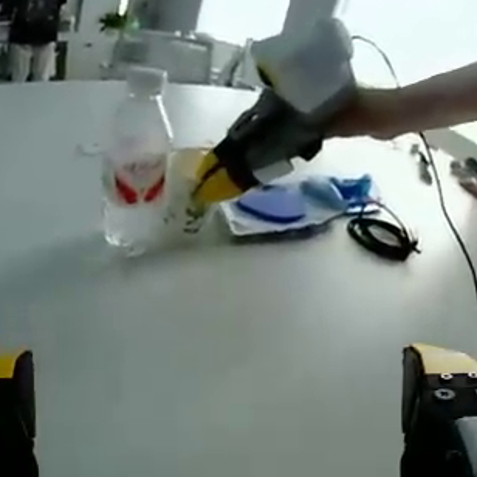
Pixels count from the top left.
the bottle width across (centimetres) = 5
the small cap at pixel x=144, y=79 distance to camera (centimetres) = 24
